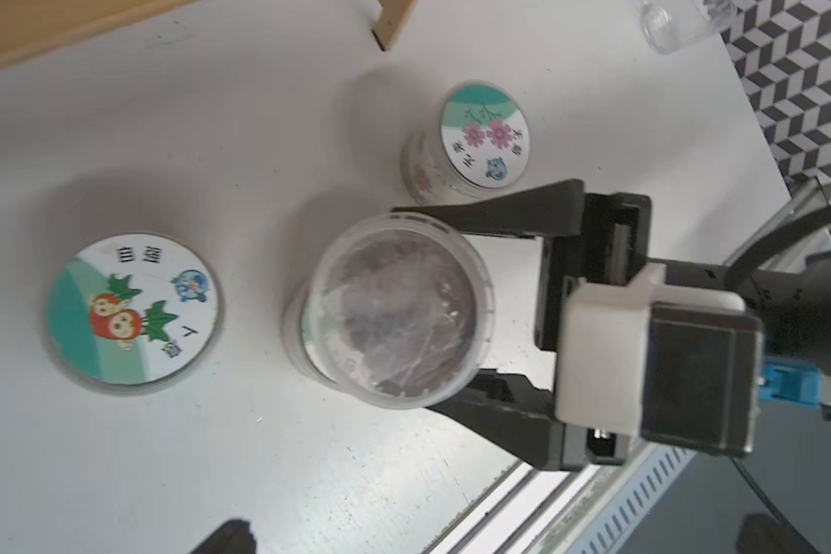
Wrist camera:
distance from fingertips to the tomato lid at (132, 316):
252 mm
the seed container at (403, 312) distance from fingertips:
97 mm
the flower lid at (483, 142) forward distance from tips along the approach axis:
315 mm
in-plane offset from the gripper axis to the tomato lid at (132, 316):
left by 181 mm and down by 67 mm
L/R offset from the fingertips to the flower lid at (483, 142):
right by 9 mm
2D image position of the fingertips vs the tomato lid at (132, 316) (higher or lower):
lower
